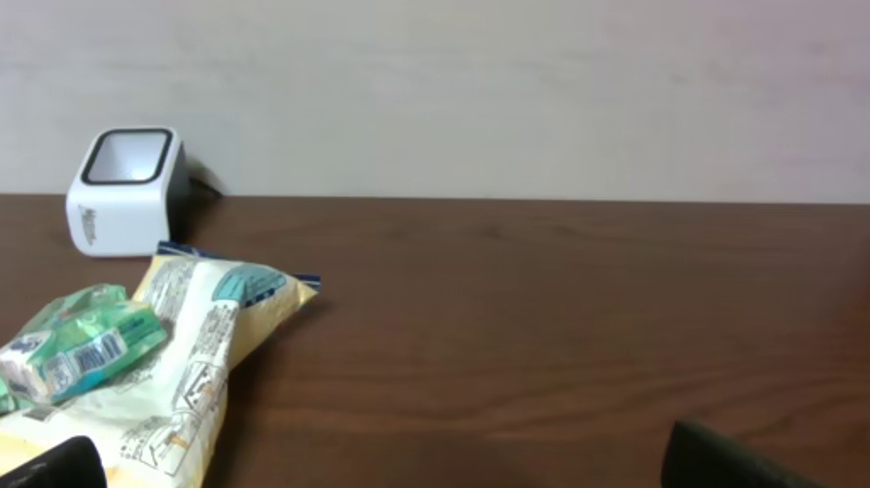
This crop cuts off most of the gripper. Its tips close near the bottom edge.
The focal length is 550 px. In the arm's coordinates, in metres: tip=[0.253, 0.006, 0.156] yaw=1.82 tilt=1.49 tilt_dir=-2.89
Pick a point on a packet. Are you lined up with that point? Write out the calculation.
Packet: pixel (219, 300)
Where the gripper would land, going straight down: below the image
Gap right in the image ≈ -0.093 m
Gap up in the image ≈ 0.213 m
Image right, in the arm's axes = (cos(yaw), sin(yaw)) = (cos(1.82), sin(1.82)) = (-0.247, 0.969)
Image up, in the arm's axes = (-sin(yaw), cos(yaw)) = (-0.969, -0.247)
Move = gap right × image right + gap up × image up = -0.093 × (-0.247, 0.969) + 0.213 × (-0.969, -0.247) = (-0.183, -0.143) m
Goal = tip + move = (0.253, 0.006) + (-0.183, -0.143) = (0.070, -0.137) m
Distance to move = √((-0.183)² + (-0.143)²) = 0.232 m
Lined up (within 0.02 m)? 0.232 ≥ 0.02, so no
